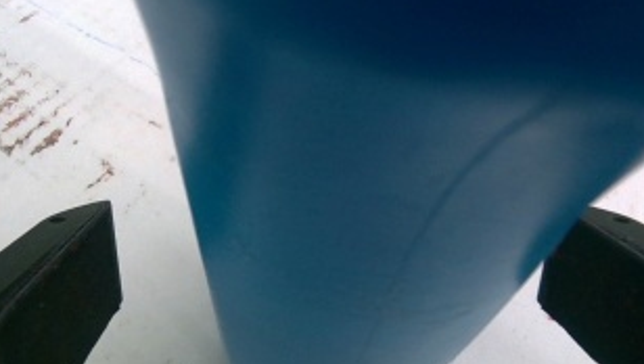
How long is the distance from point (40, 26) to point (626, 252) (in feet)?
0.912

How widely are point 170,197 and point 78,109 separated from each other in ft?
0.229

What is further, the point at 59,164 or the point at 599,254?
the point at 59,164

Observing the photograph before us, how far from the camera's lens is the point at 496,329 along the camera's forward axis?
17.0cm

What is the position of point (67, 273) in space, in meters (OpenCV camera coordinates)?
(-0.041, 0.015, 0.071)

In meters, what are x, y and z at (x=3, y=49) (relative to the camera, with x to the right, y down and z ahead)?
(-0.168, -0.070, 0.227)

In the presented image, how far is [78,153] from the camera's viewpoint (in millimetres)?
194

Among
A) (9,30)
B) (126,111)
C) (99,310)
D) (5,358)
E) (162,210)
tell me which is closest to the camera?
(5,358)

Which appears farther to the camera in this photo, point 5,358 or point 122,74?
point 122,74

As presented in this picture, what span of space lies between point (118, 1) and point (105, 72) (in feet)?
0.198

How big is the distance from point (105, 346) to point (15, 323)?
106 millimetres

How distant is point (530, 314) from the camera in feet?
0.575

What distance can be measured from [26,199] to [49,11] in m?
0.129

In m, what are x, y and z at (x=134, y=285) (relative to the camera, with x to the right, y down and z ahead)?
(-0.070, 0.039, 0.164)

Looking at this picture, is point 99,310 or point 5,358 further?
point 99,310

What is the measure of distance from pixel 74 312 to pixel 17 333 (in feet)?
0.048

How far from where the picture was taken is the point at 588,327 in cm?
8.5

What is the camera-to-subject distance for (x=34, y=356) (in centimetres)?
6.1

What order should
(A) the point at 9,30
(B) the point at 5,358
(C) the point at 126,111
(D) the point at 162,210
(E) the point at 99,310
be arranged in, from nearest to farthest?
(B) the point at 5,358
(E) the point at 99,310
(D) the point at 162,210
(C) the point at 126,111
(A) the point at 9,30

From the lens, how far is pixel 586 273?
0.280 feet

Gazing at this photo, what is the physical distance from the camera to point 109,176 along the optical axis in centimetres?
19.0

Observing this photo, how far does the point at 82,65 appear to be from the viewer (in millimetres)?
225

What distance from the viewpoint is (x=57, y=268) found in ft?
0.221
